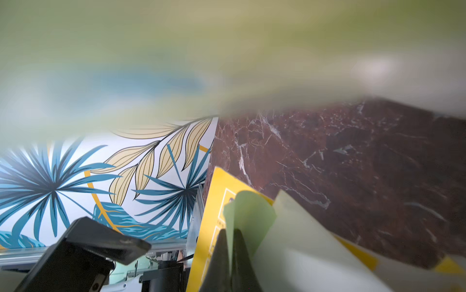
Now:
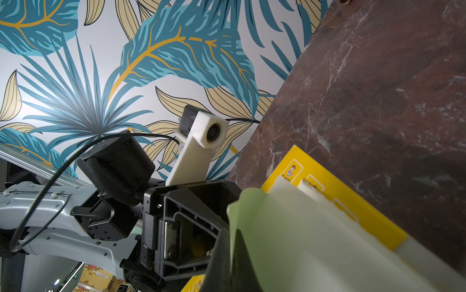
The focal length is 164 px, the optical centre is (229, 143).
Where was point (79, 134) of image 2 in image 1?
[27, 201]
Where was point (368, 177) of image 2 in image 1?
[310, 154]
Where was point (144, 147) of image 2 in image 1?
[111, 183]
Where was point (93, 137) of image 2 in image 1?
[46, 197]
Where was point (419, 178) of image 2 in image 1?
[337, 150]
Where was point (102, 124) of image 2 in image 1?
[51, 180]
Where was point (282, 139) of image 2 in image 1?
[242, 131]
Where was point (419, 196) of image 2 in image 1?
[339, 162]
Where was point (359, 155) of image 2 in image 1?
[300, 138]
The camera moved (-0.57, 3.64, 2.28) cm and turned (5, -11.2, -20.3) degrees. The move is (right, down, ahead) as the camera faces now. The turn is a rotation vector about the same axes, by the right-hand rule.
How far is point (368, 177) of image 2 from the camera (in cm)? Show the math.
In image 1: (310, 154)
Lens distortion: small
With the camera's turn undone = (310, 154) rotated by (-5, 11.2, 20.3) degrees = (343, 208)
Parallax in y = 208 - 177 = 31 px
Pixels from centre = 208 - 143 = 65 px
Depth = (focal length * move down - pixels from centre * move ahead) / parallax = (164 * 3.64 - 65 * 2.28) / 31 = (596.96 - 148.2) / 31 = 448.76 / 31 = 14.5 cm
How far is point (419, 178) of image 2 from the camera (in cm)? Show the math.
In image 1: (337, 150)
Lens distortion: small
With the camera's turn undone = (337, 150) rotated by (-5, 11.2, 20.3) degrees = (378, 217)
Parallax in x = 378 - 419 = -41 px
Pixels from centre = 378 - 229 = 149 px
Depth = (focal length * move right - pixels from centre * move ahead) / parallax = (164 * (-0.57) - 149 * 2.28) / (-41) = (-93.48 - 339.72) / (-41) = -433.2 / (-41) = 10.6 cm
